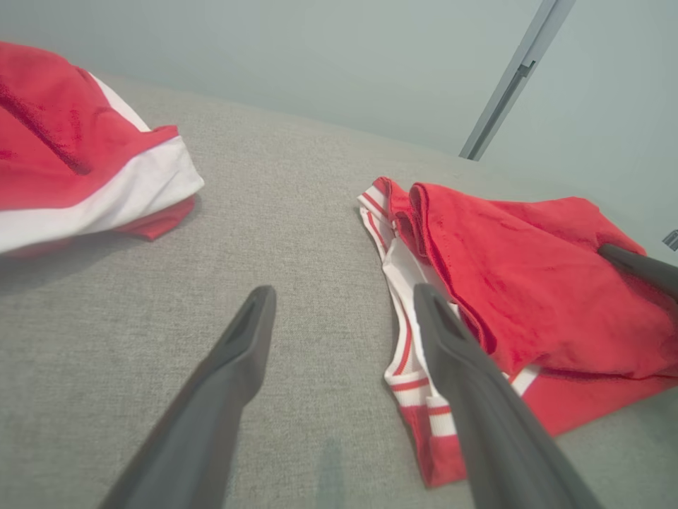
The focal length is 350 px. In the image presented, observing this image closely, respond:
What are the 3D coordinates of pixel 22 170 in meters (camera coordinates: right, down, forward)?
(-0.138, -0.037, 0.149)

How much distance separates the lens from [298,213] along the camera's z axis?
25.2 centimetres

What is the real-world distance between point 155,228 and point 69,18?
571 mm

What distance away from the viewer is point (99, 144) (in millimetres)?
188

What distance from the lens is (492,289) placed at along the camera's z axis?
0.713 ft

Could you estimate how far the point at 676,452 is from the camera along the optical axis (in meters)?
0.227

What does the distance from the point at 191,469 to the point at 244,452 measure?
0.325ft

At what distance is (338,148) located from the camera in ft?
1.190

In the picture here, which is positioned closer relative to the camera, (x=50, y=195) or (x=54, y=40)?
(x=50, y=195)

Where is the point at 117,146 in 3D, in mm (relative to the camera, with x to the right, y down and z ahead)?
(-121, -59, 189)

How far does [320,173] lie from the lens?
307mm

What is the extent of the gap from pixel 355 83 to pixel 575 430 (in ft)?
2.122

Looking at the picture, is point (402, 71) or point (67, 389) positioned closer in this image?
point (67, 389)

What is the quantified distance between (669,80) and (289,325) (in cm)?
109.4

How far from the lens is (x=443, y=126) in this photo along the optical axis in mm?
769

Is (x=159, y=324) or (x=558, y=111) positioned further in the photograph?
(x=558, y=111)

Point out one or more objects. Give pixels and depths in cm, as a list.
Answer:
- garment (534,282): 22.5 cm

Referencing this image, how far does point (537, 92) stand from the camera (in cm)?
75.7
